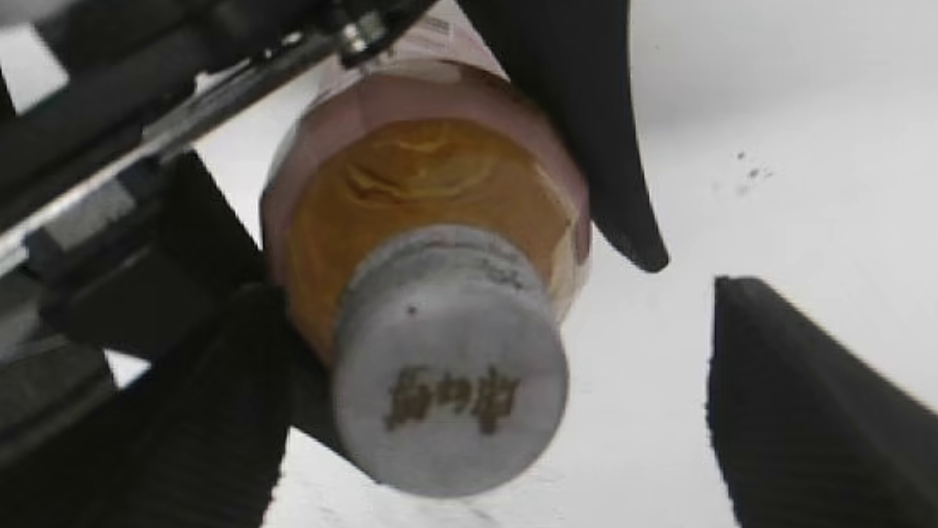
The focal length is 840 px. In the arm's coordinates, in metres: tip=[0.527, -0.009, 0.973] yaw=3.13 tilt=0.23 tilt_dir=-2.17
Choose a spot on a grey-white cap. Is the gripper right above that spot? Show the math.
Grey-white cap: pixel (450, 382)
Where the gripper would land: (506, 348)
Gap right in the picture: about -0.009 m
Gap up in the picture: about 0.005 m, ignoring height (the point only appears below the landing spot because of the viewpoint)
Picture right, in the arm's axes = (cos(yaw), sin(yaw)) = (cos(3.13), sin(3.13)) = (-1.000, 0.012)
Picture up, in the arm's axes = (-sin(yaw), cos(yaw)) = (-0.012, -1.000)
Move = gap right * picture right + gap up * picture up = -0.009 * (-1.000, 0.012) + 0.005 * (-0.012, -1.000) = (0.009, -0.005) m
Goal = tip + move = (0.527, -0.009) + (0.009, -0.005) = (0.536, -0.014) m
Distance to move = sqrt(0.009^2 + (-0.005)^2) = 0.010 m
Lined up (within 0.02 m)? 0.010 < 0.02, so yes
